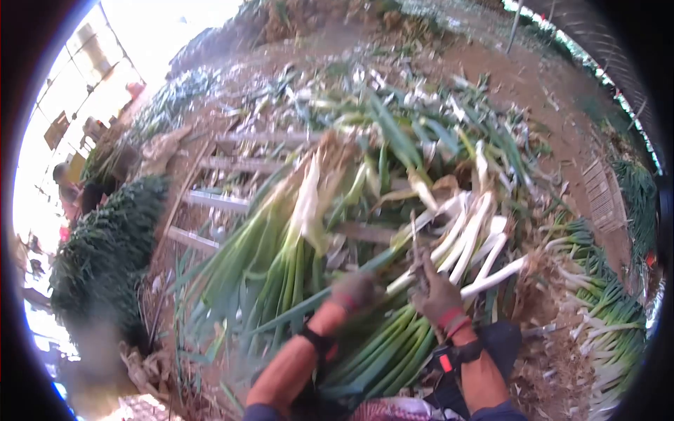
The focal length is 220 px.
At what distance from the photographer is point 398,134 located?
69.1 cm

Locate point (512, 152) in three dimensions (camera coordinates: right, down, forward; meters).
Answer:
(0.964, -0.407, 0.907)

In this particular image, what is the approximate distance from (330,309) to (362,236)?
0.979 ft

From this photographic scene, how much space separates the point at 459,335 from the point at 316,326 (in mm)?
259

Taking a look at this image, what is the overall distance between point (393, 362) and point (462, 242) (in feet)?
1.160

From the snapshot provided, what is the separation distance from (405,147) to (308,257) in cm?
46.7

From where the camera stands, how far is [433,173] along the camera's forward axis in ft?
2.269

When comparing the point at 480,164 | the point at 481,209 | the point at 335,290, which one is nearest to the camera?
the point at 335,290

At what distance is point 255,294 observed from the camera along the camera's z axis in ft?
1.764

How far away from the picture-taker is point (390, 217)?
0.827 metres

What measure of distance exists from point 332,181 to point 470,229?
0.419 meters

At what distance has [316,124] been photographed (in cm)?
108.1

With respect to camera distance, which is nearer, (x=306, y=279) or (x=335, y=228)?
(x=306, y=279)

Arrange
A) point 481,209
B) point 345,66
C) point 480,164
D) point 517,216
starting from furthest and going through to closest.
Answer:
point 345,66 > point 517,216 > point 480,164 > point 481,209

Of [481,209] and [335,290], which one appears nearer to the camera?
[335,290]

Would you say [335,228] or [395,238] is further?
[335,228]

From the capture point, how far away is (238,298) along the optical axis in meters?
0.533

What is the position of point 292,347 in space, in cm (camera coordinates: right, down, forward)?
(-8.7, 20.7, 31.3)

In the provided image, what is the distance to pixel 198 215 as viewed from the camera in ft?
3.644

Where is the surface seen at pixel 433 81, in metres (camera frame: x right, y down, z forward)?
(0.668, -1.072, 1.265)

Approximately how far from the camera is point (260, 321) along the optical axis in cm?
51.1

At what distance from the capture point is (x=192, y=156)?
130.1cm

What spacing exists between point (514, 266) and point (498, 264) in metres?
0.381
